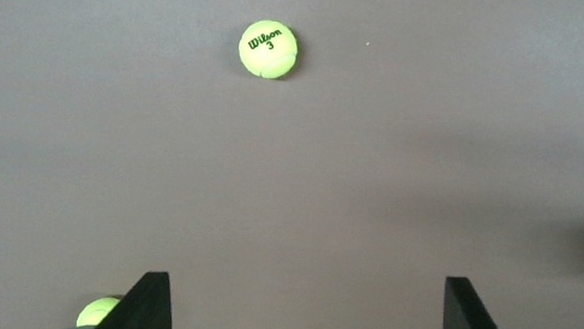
> Do the fingers need to come up or go down in the wrist cam's view to aim at the tennis ball near [268, 48]?
up
> In which direction and by how much should the end effector translate sideways to align with the tennis ball near [268, 48]?
left by 2.8 inches
> Quick check: fingertips to the tennis ball near [268, 48], along the approach axis, how far?
15.1 inches
